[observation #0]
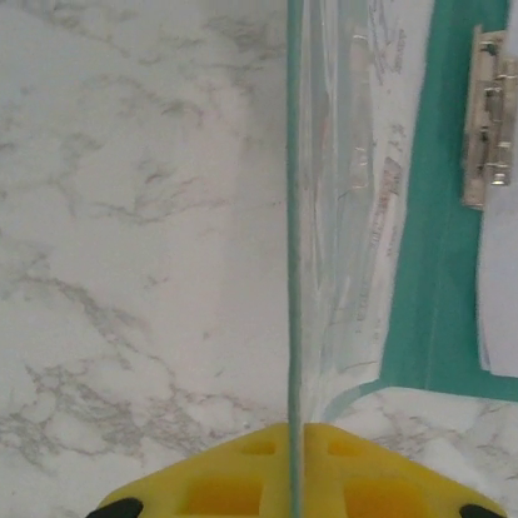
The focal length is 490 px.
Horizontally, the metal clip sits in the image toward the right.
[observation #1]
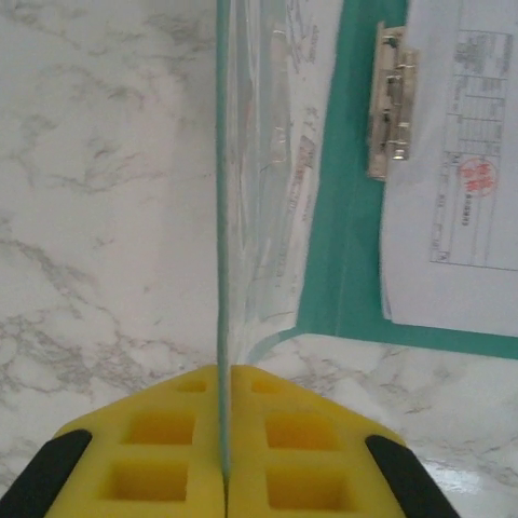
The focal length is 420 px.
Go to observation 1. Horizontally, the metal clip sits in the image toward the right.
